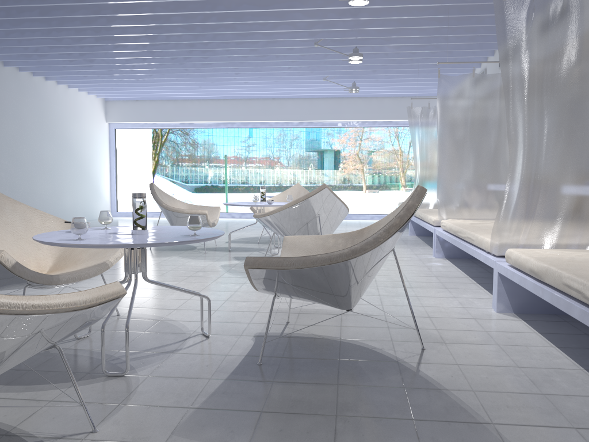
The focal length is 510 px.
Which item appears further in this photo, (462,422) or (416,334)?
(416,334)

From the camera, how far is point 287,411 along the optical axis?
1716 mm

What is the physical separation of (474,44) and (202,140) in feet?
24.3

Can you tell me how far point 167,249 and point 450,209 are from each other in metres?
3.12

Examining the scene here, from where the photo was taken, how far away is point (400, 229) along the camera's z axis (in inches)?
83.8

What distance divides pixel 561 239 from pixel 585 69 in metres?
0.98

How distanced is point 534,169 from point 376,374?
1715mm

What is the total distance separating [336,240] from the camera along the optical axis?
278cm

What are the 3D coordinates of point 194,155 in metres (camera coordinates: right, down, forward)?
(-2.44, -1.60, 12.40)

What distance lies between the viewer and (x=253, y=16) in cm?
537

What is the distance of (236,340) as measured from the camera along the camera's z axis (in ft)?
8.15

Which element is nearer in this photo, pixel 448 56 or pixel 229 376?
pixel 229 376

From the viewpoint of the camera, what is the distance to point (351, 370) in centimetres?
209

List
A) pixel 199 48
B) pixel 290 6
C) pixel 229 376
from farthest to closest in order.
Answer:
pixel 199 48 → pixel 290 6 → pixel 229 376

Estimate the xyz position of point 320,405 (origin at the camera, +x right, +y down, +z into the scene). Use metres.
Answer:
(0.09, 0.64, 1.77)

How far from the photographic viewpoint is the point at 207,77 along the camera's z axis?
8.28 meters

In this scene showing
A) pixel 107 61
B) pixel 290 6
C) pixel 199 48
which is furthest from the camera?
pixel 107 61

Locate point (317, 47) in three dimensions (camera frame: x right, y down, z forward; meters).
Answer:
(0.31, -2.28, 6.70)

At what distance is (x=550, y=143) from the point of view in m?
3.00

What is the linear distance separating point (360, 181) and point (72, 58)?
272 inches

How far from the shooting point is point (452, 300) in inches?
131

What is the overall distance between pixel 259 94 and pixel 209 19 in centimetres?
456

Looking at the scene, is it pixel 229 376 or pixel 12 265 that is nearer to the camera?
pixel 229 376
